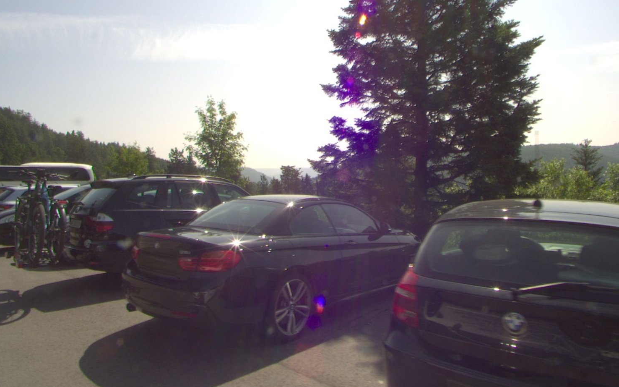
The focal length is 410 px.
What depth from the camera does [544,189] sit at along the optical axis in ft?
59.9

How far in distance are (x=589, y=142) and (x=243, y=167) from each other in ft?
63.0

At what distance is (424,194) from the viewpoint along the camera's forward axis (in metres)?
11.0

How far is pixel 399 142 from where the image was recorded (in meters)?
10.1

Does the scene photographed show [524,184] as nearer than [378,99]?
Yes

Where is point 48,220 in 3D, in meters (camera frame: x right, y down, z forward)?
(-3.49, 0.35, 5.75)

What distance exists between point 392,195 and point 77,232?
7550 mm

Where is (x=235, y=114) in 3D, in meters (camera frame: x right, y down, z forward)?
(-2.57, -2.67, 14.57)

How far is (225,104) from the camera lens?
14.5 m

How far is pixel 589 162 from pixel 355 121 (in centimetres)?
1826

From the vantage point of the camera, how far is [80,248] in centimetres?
592

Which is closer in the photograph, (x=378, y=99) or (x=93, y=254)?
(x=93, y=254)

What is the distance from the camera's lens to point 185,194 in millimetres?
7784

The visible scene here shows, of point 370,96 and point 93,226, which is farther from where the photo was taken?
point 370,96

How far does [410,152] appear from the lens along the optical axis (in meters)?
10.2

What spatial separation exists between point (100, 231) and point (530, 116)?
32.5ft

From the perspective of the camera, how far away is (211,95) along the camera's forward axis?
14777 mm

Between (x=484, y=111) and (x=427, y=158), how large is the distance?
108 inches

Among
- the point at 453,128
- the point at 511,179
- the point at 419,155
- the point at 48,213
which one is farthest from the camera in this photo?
the point at 419,155

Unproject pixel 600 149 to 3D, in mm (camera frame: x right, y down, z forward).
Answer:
(15678, -2267, 21325)

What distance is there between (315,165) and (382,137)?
8.83 feet

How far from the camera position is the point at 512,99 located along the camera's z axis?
34.5 ft

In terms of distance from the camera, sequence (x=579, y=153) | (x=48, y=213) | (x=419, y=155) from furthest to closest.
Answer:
1. (x=579, y=153)
2. (x=419, y=155)
3. (x=48, y=213)
